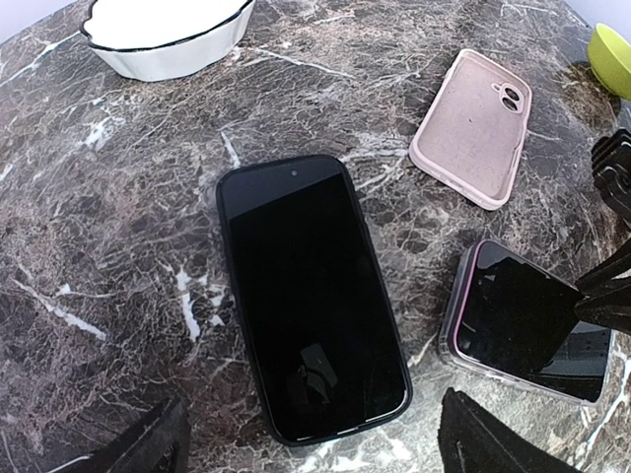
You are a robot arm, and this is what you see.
If this photo were rotated 90 degrees counterclockwise, would the white scalloped bowl at [152, 39] end up nearer the bottom or top?
bottom
Does moving the white scalloped bowl at [152, 39] to the image centre require increasing its x-coordinate?
yes
Is the pink case at [467, 143] more or less of a hazard to an arm working on the right side of the view than to one on the left?
more
To drag the pink case at [467, 143] away from the centre of the photo, which way should it be pulled, right or left?
right
